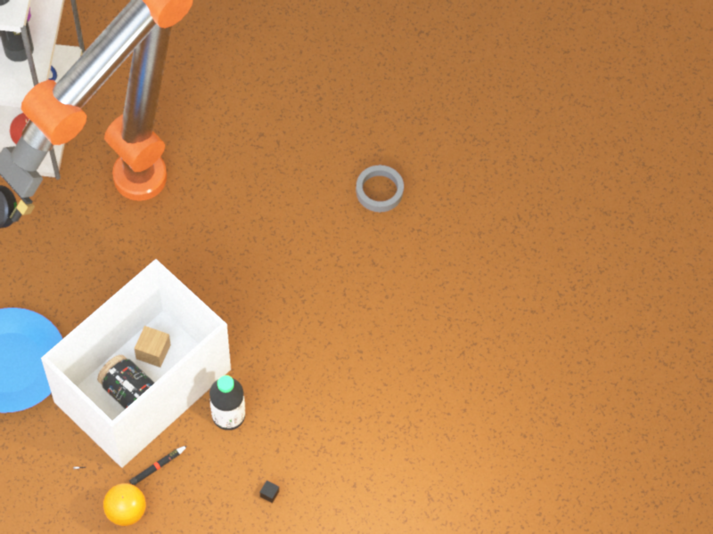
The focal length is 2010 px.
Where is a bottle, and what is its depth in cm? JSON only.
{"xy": [227, 403], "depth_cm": 392.6}
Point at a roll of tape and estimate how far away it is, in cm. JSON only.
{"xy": [381, 173], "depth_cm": 429.2}
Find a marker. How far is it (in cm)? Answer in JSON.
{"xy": [156, 465], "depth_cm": 398.4}
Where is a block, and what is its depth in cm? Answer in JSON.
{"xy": [269, 491], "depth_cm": 395.0}
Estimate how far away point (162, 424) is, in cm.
400.4
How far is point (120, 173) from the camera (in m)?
4.252
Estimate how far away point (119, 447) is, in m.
3.907
